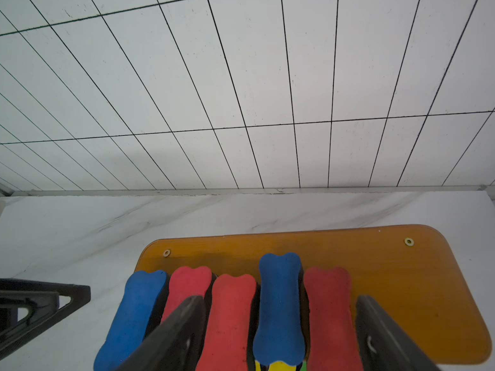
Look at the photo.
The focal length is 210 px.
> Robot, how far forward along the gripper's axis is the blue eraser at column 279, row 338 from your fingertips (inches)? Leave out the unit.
1
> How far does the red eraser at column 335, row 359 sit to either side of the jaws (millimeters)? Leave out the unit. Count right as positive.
+35
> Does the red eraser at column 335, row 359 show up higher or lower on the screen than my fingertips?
Lower
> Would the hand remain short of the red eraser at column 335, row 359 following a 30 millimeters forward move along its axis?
No
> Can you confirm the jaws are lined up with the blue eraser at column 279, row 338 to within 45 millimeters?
No
